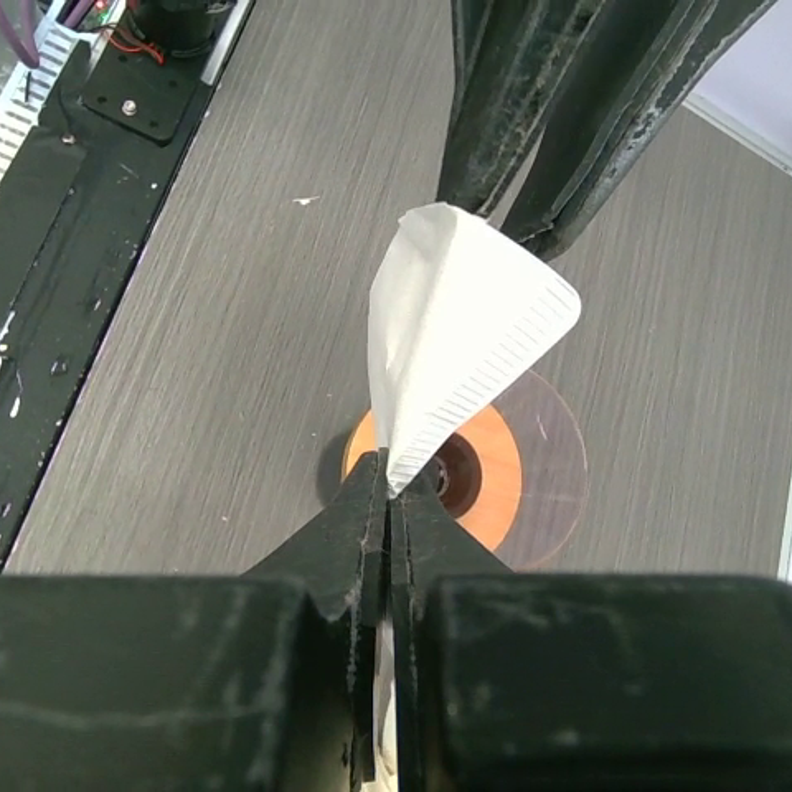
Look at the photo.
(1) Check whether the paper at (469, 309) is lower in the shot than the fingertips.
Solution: nope
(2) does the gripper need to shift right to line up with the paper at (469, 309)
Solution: yep
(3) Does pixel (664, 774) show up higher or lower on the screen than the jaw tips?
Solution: lower
